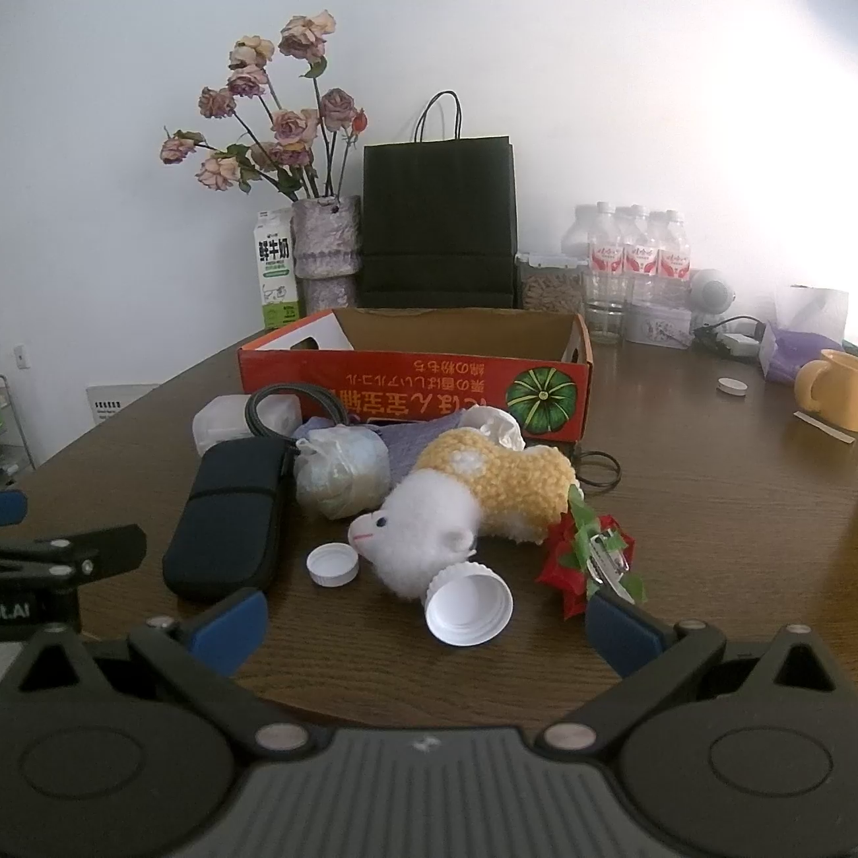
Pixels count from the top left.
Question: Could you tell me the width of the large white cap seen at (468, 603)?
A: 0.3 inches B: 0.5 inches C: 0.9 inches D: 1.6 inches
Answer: D

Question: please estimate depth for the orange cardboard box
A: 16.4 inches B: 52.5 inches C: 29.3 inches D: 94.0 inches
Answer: A

